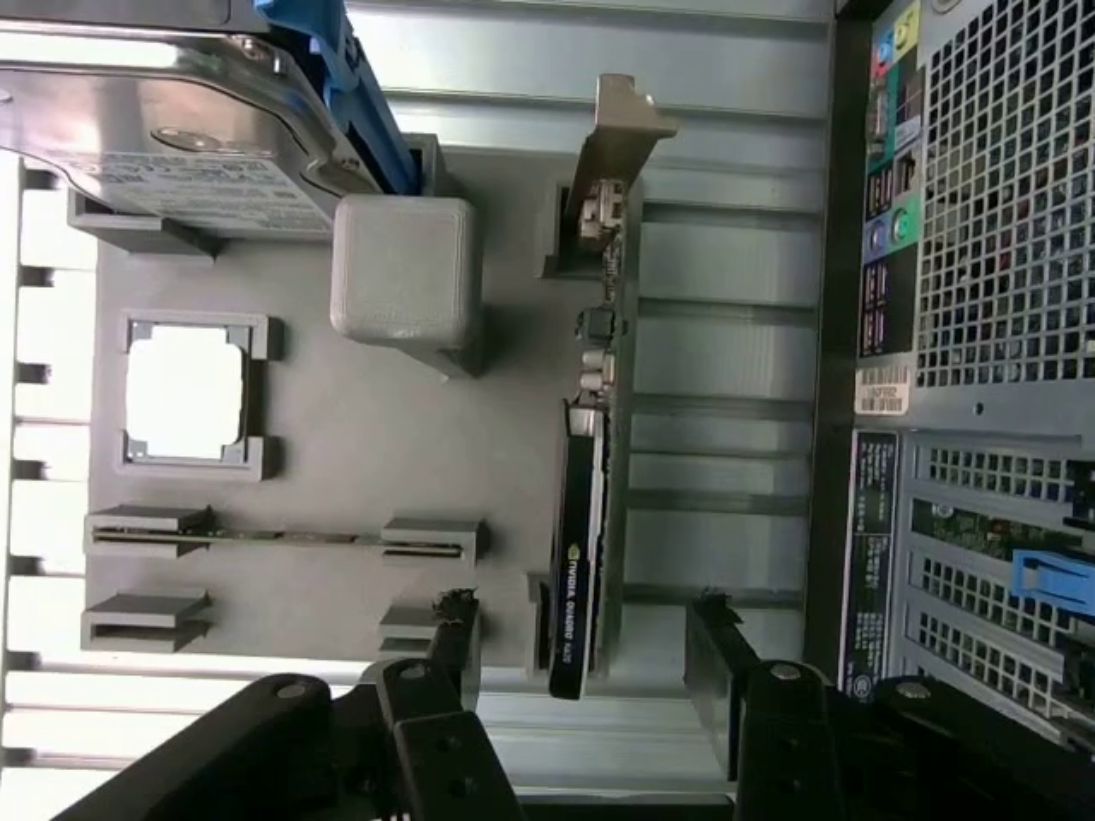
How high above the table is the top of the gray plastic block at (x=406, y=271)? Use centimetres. 14.6 centimetres.
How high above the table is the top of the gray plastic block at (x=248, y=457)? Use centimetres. 2.0 centimetres.
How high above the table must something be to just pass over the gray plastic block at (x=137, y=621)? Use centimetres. 3.2 centimetres.
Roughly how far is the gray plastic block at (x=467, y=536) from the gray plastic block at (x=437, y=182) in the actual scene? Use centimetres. 12.9 centimetres.
